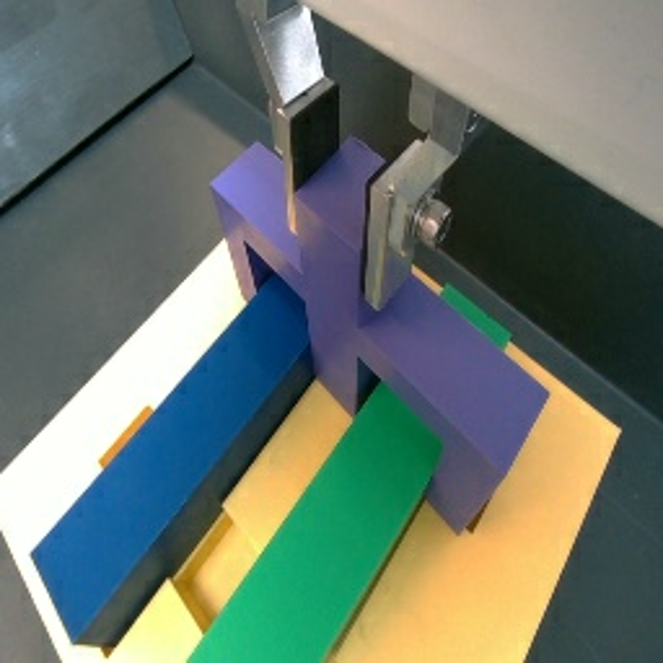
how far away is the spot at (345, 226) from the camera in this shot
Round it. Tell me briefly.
14 cm, roughly.

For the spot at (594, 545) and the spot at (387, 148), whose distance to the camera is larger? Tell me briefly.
Probably the spot at (387, 148).

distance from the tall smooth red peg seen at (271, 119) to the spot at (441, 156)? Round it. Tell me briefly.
I can't spot any tall smooth red peg.

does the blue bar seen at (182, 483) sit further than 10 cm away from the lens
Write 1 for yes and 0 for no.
1

